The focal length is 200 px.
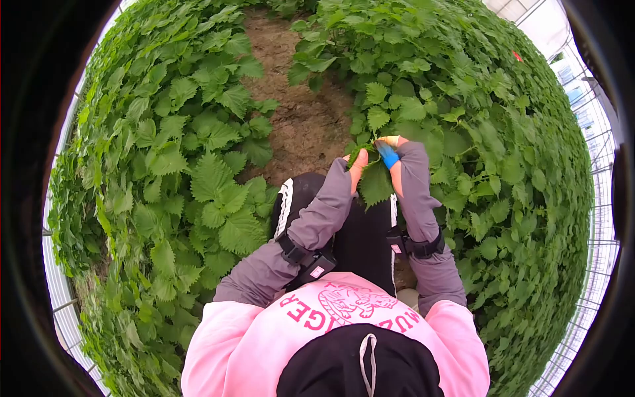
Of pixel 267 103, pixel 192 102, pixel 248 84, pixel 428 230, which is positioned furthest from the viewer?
pixel 248 84

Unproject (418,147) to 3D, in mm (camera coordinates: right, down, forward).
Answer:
(155, -72, 280)

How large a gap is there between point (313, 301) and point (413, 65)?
57.2 centimetres

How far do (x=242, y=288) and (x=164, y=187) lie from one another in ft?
0.934

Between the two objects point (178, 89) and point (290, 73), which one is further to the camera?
point (290, 73)

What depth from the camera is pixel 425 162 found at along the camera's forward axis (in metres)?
0.278

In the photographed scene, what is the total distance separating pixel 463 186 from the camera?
0.400 meters

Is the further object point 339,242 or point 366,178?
point 339,242

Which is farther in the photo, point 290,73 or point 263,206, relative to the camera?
point 290,73

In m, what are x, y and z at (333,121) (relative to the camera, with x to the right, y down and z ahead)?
(0.073, -0.322, 0.860)

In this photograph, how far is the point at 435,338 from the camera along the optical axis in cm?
18.6

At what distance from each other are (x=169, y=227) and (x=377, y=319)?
409 mm

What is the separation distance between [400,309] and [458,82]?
22.48 inches

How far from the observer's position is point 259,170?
806 mm

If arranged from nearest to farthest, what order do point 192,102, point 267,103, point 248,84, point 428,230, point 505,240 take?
1. point 428,230
2. point 505,240
3. point 192,102
4. point 267,103
5. point 248,84

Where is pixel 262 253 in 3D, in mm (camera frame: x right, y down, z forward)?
(-88, 95, 313)

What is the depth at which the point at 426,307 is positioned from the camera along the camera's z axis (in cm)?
29.9

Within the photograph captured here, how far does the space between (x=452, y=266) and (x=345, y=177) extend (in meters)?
0.257

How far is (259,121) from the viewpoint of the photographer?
59.5 centimetres

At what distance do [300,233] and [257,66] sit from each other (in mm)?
528

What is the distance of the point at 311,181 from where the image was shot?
1.413ft

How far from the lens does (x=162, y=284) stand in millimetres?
319

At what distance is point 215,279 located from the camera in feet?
1.259
